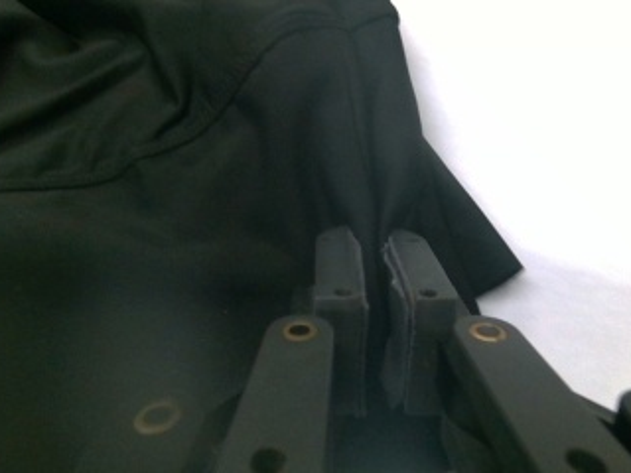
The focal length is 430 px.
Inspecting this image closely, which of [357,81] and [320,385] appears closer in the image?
[320,385]

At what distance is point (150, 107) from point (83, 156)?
3.5 centimetres

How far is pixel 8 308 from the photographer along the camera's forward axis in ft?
0.534

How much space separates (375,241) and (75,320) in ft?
0.366

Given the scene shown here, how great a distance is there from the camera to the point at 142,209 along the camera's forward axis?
0.561ft

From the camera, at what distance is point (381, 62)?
0.479 feet

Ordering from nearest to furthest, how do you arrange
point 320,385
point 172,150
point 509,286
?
1. point 320,385
2. point 509,286
3. point 172,150

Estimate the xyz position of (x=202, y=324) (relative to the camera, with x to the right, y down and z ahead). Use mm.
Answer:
(-38, 29, 145)

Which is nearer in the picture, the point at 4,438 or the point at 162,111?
the point at 4,438

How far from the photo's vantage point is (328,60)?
14.3cm

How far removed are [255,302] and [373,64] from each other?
9.1 cm

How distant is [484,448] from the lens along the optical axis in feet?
0.198

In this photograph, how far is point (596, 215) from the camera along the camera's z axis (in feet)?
0.461

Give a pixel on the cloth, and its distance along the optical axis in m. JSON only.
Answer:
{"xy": [109, 247], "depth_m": 0.166}

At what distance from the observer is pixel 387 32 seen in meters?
0.152

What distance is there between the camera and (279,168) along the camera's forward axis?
6.04 inches

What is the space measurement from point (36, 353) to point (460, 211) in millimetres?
151

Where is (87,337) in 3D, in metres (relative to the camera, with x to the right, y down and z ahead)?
(-0.078, 0.035, 0.149)
